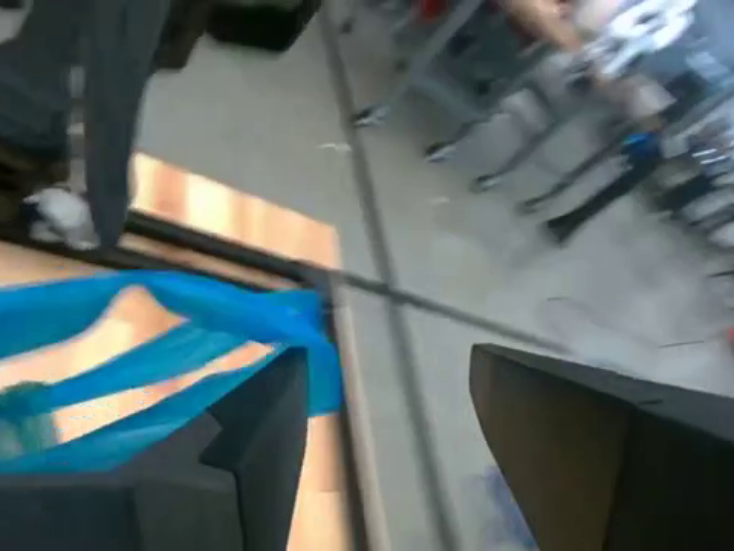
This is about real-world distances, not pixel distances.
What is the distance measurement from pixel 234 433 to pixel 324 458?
19.42 inches

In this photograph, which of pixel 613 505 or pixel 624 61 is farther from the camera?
pixel 624 61

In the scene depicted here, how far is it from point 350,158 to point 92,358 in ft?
7.496

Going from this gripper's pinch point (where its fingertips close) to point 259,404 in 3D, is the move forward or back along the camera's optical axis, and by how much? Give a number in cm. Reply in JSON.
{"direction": "back", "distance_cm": 3.3}

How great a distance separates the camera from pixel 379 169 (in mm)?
2718

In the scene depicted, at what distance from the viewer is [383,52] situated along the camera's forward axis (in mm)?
3687

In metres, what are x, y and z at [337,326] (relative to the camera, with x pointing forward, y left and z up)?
(0.625, 0.038, -0.065)

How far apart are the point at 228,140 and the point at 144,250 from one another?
1675mm

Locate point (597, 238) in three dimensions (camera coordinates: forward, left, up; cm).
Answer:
(424.7, -192.6, 31.5)

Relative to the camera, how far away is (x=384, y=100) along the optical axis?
287.2cm

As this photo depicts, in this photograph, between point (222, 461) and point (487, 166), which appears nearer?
point (222, 461)

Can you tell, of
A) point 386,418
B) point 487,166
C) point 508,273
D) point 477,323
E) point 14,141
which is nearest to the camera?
point 14,141

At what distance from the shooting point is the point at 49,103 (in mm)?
358

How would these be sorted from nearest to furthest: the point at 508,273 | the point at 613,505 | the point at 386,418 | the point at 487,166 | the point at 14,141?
the point at 613,505 → the point at 14,141 → the point at 386,418 → the point at 508,273 → the point at 487,166

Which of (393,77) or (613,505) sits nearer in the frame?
(613,505)

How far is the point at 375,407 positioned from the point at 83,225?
4.502 feet

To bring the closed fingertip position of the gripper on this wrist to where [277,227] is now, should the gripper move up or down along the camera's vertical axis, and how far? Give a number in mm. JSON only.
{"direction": "up", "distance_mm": 85}

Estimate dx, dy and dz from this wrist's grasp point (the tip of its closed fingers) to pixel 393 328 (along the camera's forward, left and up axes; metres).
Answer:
(1.906, -0.101, -0.194)

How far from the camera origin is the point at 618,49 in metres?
2.867

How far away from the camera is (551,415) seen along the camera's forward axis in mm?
72

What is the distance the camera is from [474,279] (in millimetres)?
2660

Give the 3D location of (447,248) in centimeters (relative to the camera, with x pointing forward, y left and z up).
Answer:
(266.3, -42.3, 14.3)

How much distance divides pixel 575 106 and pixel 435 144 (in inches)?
34.24

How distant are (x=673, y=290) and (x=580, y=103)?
2.504 meters

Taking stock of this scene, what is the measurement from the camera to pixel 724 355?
4.452 m

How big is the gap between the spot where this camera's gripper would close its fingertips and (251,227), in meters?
0.565

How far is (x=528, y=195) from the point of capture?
3.824 meters
